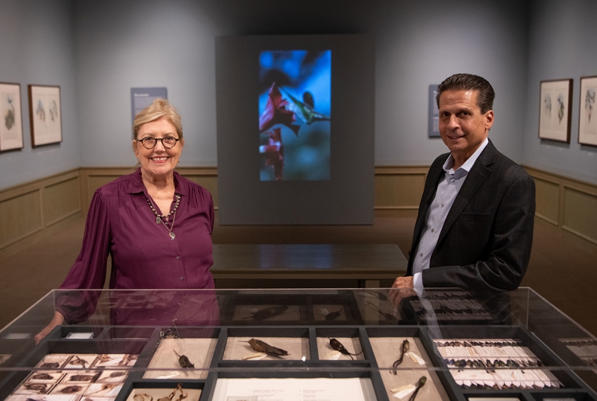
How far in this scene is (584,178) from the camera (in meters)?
7.98

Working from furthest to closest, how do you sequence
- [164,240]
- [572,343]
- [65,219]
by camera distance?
[65,219], [164,240], [572,343]

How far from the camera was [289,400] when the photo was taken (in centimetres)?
151

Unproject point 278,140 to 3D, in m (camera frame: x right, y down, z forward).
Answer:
(-0.34, -1.05, 9.88)

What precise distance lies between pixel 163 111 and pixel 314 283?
3.76 meters

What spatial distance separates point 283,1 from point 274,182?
10.4 feet

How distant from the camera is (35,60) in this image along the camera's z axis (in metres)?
8.72

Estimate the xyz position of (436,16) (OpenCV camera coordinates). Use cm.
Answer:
(243, -323, 1002)

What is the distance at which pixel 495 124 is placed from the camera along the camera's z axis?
1029cm

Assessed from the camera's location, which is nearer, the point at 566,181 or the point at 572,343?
the point at 572,343

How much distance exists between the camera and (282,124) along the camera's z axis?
9.85 meters

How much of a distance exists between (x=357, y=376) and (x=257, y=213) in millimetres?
8500

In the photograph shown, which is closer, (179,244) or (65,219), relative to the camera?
(179,244)

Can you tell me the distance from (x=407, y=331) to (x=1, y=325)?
172 inches

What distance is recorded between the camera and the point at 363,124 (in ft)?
32.2

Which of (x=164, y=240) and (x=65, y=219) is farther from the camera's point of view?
(x=65, y=219)

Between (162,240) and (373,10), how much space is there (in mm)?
8591

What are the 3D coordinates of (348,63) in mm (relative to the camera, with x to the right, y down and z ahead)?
(843, -2319, 9680)

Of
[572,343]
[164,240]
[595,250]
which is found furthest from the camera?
[595,250]

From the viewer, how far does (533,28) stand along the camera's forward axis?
32.2 ft

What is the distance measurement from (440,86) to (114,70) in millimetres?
8864

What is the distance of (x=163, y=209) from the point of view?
8.24 feet

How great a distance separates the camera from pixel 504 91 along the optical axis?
10.2m
